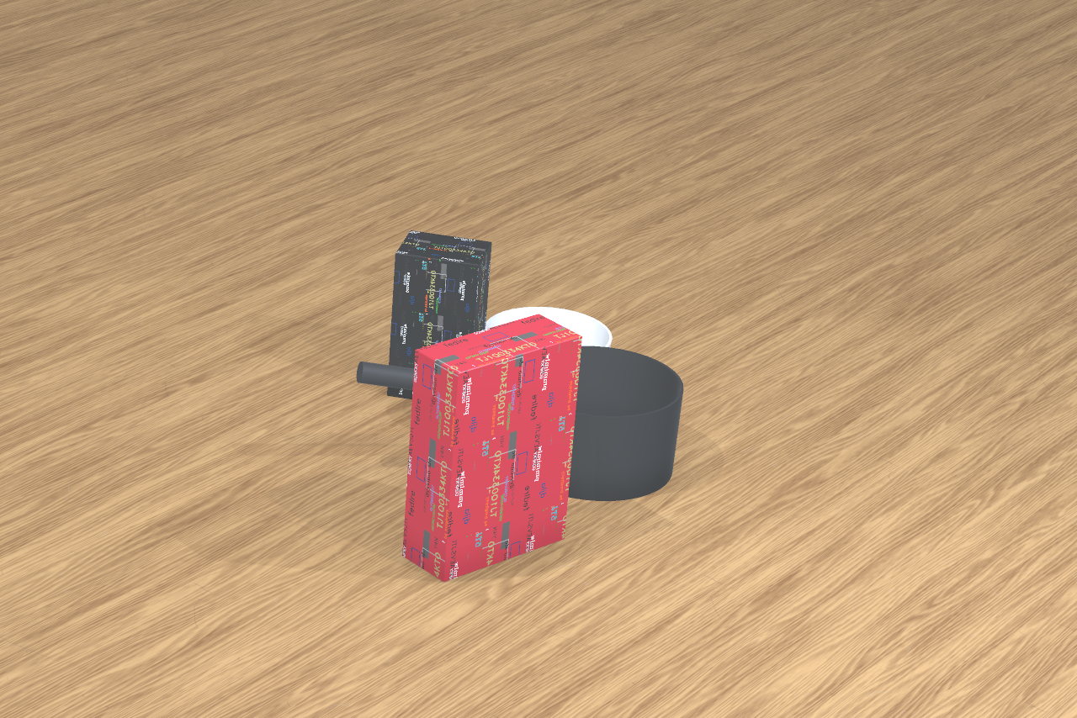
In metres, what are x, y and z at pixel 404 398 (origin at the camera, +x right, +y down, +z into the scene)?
(-0.143, 0.043, 3.190)

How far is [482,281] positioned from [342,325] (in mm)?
261

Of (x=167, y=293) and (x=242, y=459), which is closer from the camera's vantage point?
(x=242, y=459)

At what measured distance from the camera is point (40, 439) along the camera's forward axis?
3040 millimetres

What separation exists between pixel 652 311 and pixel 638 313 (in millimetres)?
18

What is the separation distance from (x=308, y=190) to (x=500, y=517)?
38.15 inches

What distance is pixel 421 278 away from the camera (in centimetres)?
313.1

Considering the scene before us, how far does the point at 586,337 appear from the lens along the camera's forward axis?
3299mm

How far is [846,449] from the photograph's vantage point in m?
3.159

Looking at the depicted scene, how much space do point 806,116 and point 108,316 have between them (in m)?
1.181

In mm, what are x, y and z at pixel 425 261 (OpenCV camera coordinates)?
(-118, -102, 3122)

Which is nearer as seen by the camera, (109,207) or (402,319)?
(402,319)

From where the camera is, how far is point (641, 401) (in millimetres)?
3123

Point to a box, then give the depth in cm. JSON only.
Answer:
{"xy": [490, 446], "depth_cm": 280.5}

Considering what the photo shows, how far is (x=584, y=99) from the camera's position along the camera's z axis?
409.6 centimetres

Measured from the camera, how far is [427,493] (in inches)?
110.95

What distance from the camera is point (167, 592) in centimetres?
277.5

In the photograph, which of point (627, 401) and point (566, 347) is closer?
point (566, 347)
